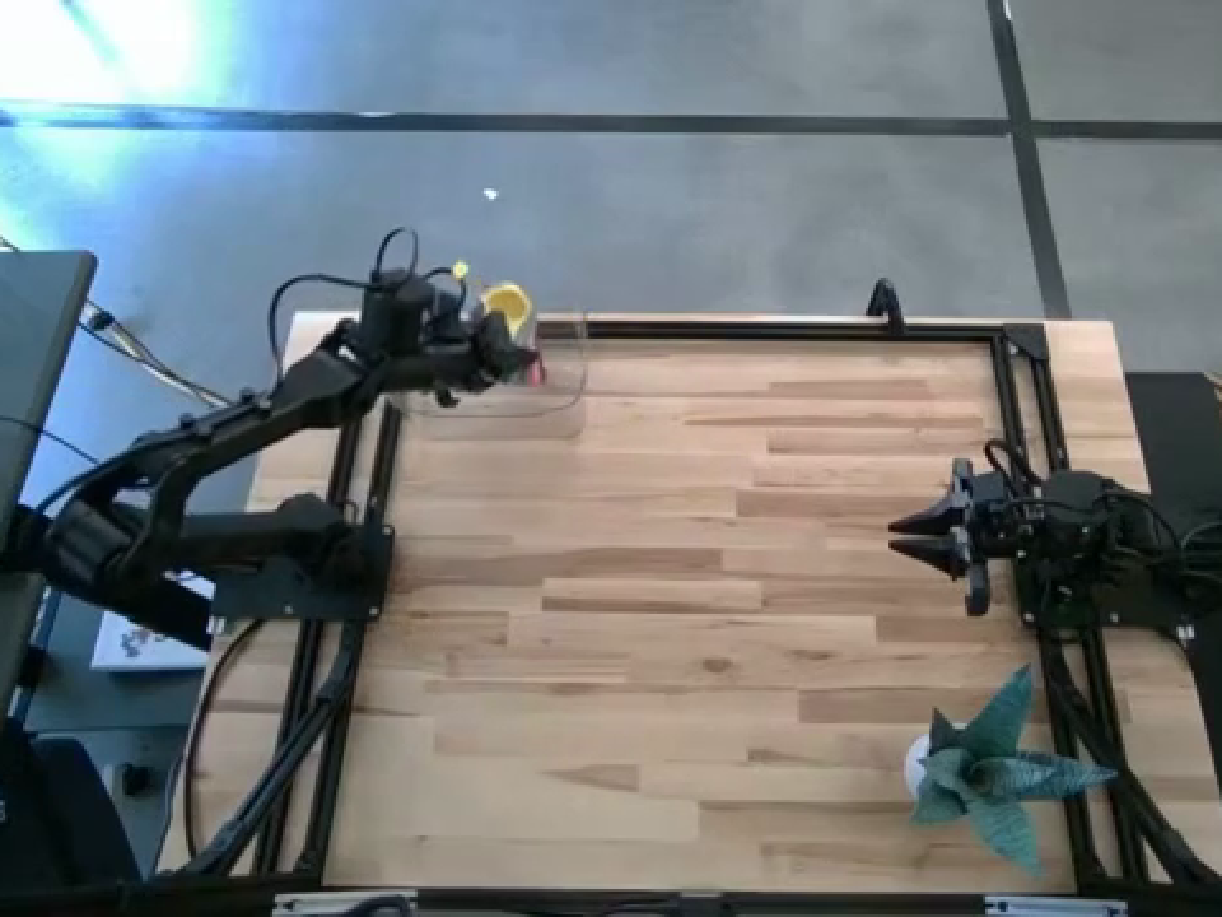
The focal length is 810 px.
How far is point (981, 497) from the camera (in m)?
0.83
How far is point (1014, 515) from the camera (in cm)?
81.5
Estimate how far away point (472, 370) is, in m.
0.93
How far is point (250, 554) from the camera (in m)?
0.83
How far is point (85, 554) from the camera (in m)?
0.66
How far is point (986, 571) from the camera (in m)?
0.83
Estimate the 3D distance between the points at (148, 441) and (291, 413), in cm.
12.2
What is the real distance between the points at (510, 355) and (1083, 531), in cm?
61.6
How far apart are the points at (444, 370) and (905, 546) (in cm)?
55.0
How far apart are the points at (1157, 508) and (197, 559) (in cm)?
96.0
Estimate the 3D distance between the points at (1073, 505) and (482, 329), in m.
0.64
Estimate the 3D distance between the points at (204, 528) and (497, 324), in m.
0.35
